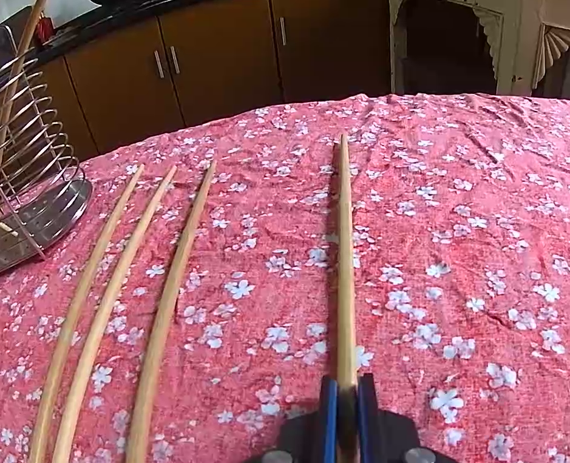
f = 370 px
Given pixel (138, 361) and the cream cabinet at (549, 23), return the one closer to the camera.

Pixel (138, 361).

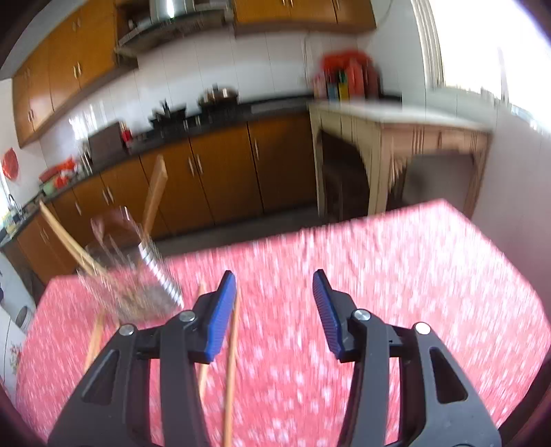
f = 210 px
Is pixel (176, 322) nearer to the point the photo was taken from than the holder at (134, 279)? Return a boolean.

True

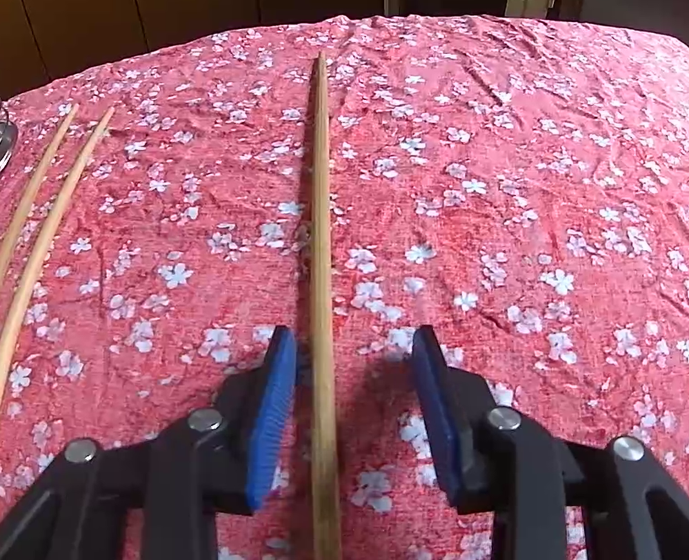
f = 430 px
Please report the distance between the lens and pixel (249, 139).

7.5 in.

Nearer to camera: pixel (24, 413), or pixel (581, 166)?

Pixel (24, 413).

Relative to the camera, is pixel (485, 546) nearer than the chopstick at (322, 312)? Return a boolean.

True

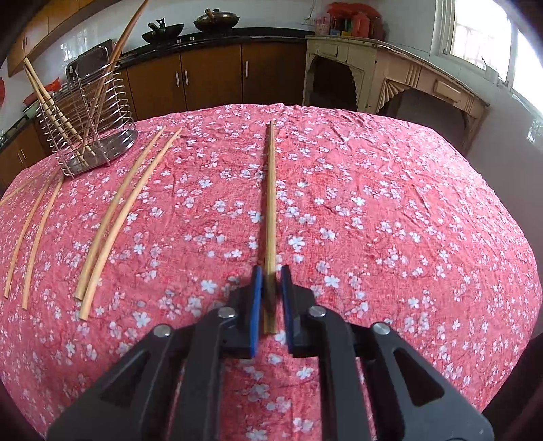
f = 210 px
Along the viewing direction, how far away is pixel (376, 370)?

1.9 in.

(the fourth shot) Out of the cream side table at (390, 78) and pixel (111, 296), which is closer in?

Pixel (111, 296).

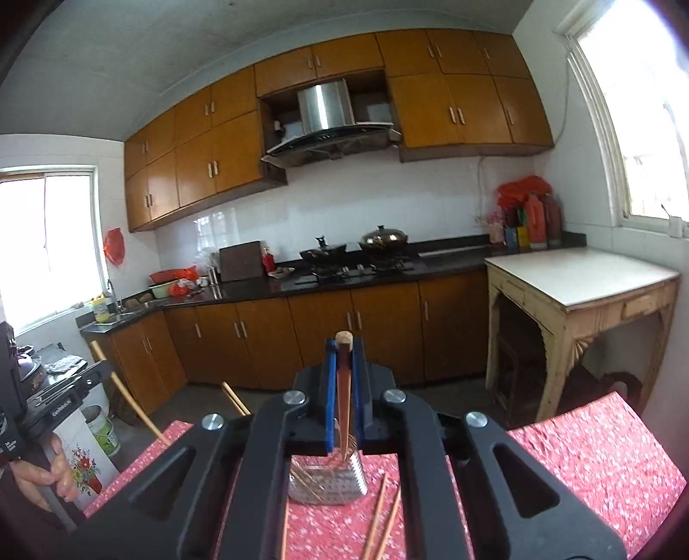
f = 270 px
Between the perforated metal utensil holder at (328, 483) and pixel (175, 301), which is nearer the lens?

The perforated metal utensil holder at (328, 483).

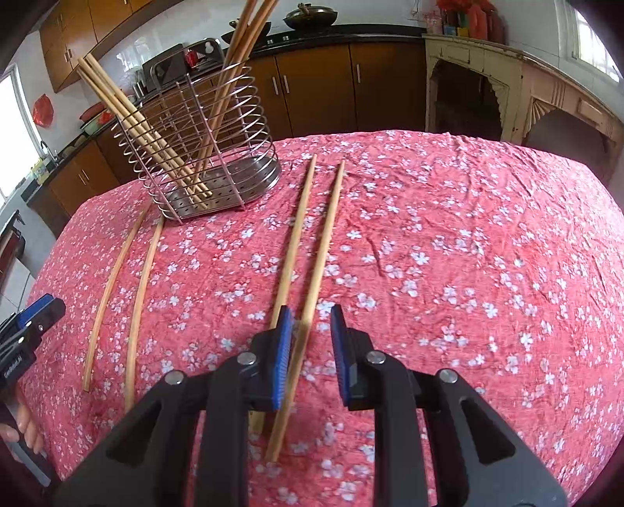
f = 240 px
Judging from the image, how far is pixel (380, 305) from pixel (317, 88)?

49.6 in.

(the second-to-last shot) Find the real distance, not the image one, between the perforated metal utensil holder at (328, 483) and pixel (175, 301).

75.5 in.

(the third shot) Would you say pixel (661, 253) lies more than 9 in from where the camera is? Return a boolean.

False

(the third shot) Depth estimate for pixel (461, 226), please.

6.3 in.

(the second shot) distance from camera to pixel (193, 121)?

50.4 in.

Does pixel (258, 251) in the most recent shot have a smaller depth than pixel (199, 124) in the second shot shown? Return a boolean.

True

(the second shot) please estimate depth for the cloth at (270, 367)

8.6 in.

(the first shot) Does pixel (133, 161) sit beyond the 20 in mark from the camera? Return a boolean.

False

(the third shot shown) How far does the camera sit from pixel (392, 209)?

6.5 in.

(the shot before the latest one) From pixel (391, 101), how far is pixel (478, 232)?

44.1 in.

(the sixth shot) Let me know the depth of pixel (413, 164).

9.0 in.

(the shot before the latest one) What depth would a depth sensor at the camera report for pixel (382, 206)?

72.8 in.

